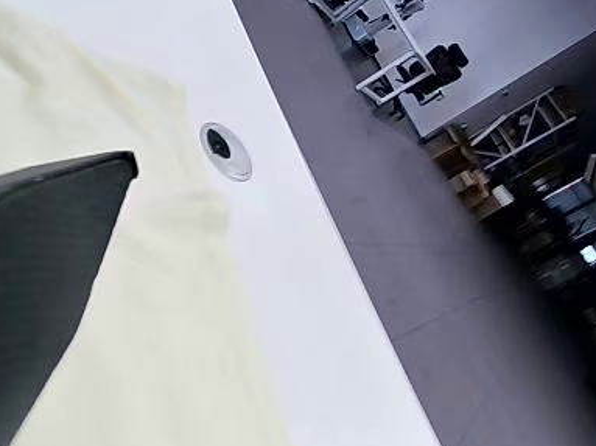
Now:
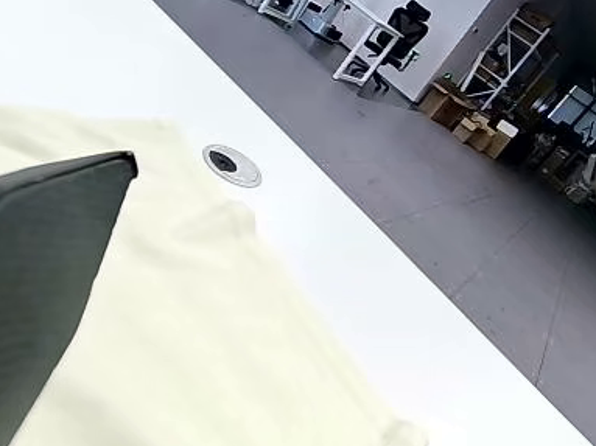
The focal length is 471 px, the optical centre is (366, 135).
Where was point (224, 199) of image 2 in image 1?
[207, 187]
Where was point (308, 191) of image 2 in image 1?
[293, 206]
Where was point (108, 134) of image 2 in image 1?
[111, 79]
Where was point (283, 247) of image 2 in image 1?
[245, 261]
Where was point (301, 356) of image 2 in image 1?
[218, 395]
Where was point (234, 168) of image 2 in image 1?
[227, 154]
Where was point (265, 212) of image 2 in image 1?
[241, 214]
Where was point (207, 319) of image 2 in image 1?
[134, 320]
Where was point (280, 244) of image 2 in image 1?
[243, 256]
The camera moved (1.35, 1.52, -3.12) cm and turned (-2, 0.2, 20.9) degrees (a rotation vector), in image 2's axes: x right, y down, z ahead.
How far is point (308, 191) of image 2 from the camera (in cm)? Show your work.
Match in image 1: (293, 206)
Lens distortion: small
With the camera's turn undone = (293, 206) rotated by (2, -0.2, -20.9) degrees = (319, 211)
Shift in y = 211 - 191 = 20 px
Pixels from centre = 211 - 135 = 76 px
Depth = (focal length · move down - pixels from centre · move ahead) / shift = (471 · 1.52 - 76 · (-3.12)) / 20 = (715.92 - (-237.12)) / 20 = 953.04 / 20 = 47.7 cm
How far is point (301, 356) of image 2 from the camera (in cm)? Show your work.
Match in image 1: (218, 395)
Lens distortion: small
With the camera's turn undone = (218, 395) rotated by (2, -0.2, -20.9) degrees = (317, 409)
Shift in y = 409 - 356 = 53 px
Pixels from centre = 409 - 135 = 274 px
Depth = (focal length · move down - pixels from centre · move ahead) / shift = (471 · 1.52 - 274 · (-3.12)) / 53 = (715.92 - (-854.88)) / 53 = 1570.8 / 53 = 29.6 cm
